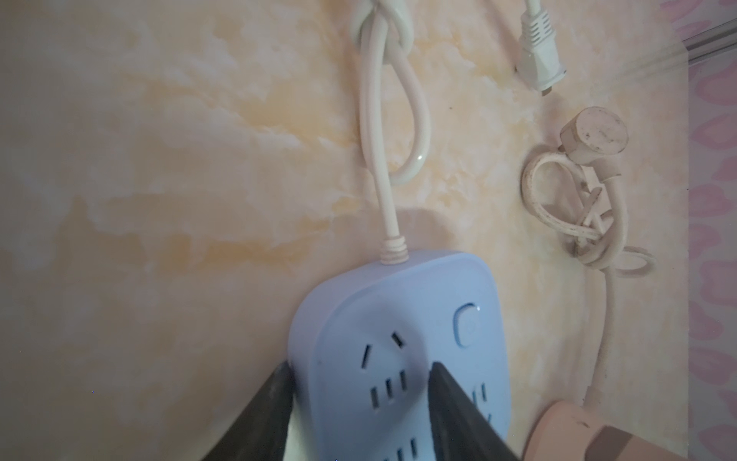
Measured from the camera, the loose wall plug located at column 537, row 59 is 0.17 meters away.
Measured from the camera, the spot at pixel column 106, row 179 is 0.08 meters away.
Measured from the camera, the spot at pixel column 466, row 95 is 0.16 meters away.
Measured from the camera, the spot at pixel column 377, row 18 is 0.11 meters away.
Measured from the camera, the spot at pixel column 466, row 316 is 0.10 meters away.
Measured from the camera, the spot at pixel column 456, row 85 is 0.15 meters away.
